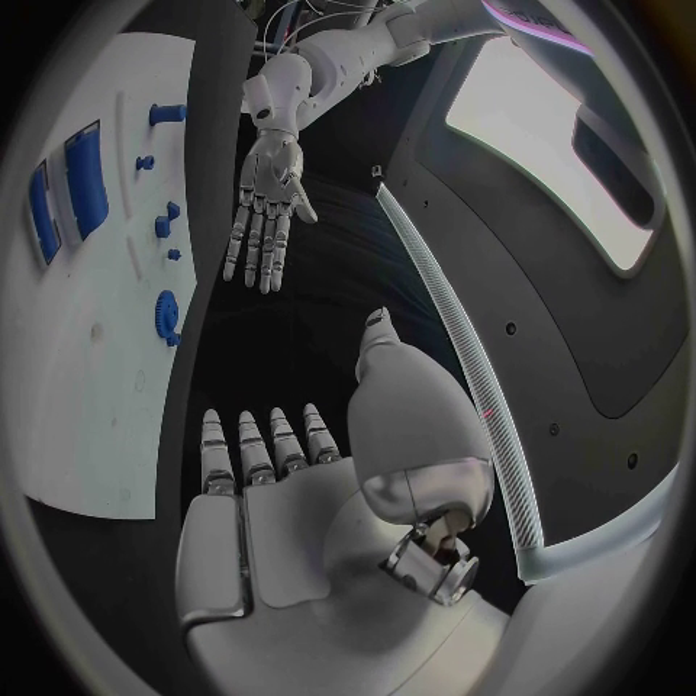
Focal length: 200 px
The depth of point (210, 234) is 44.5 centimeters.
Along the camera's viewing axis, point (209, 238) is 43.8 centimeters out.
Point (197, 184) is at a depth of 28.0 centimeters.
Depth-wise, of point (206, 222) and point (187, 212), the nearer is point (187, 212).
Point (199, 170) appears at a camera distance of 26.7 centimeters.
